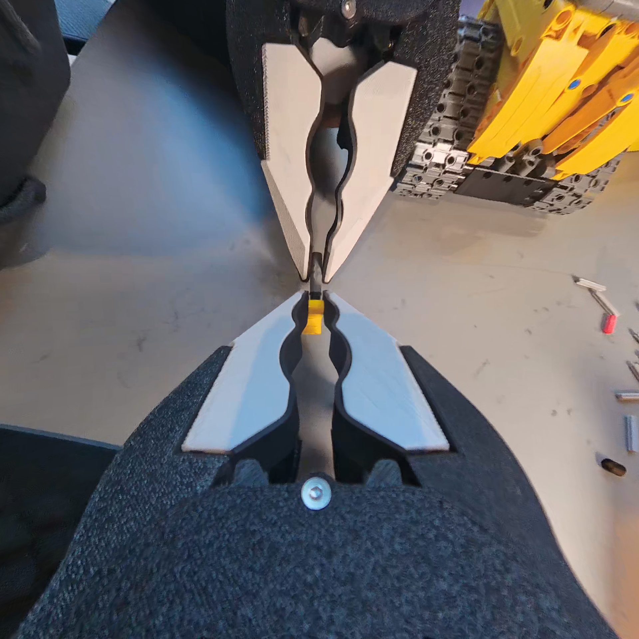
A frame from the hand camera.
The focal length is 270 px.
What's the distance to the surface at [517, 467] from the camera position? 6.0 cm.
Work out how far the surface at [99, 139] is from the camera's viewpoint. 17.4 cm.
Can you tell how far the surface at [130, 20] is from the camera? 21.0 cm.
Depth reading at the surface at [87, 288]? 14.6 cm.
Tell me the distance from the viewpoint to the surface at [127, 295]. 14.9 cm.
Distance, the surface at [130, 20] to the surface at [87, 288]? 22.8 cm.
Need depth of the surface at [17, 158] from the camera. 14.9 cm.
